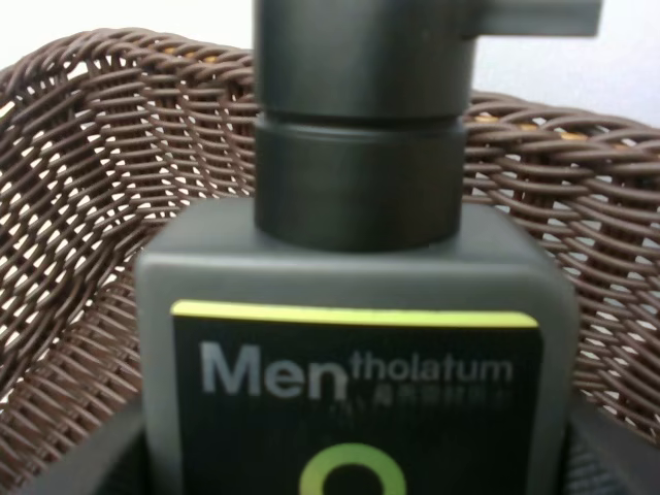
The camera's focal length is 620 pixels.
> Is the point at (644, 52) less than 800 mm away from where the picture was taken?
yes
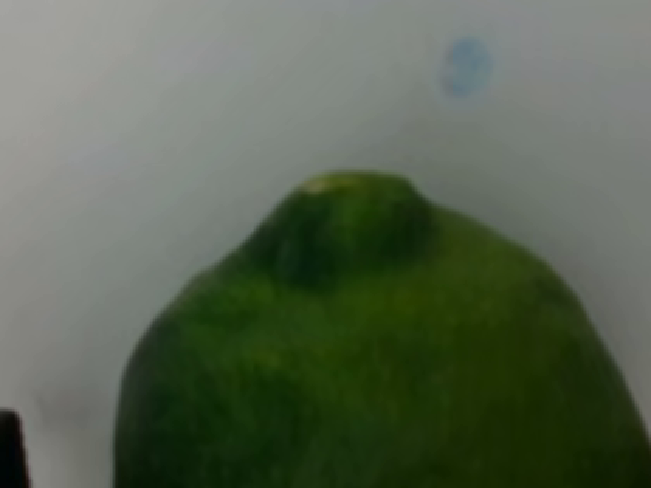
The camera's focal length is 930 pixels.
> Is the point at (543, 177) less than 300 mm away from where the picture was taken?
yes
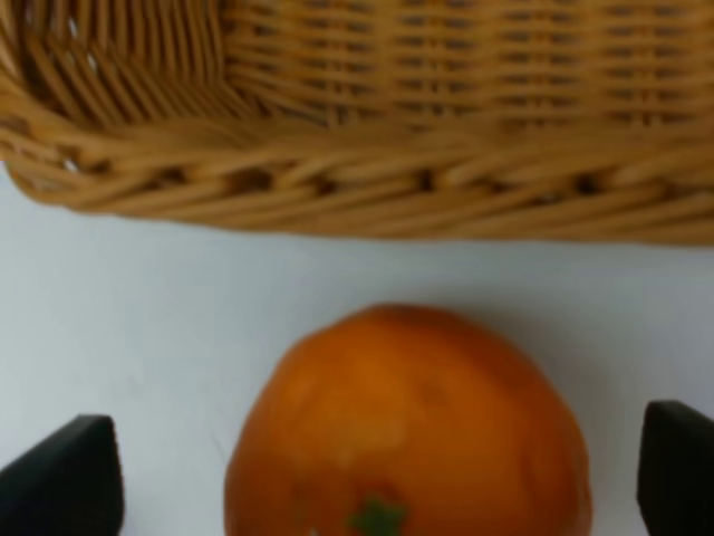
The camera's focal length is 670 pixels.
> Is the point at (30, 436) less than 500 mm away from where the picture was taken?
yes
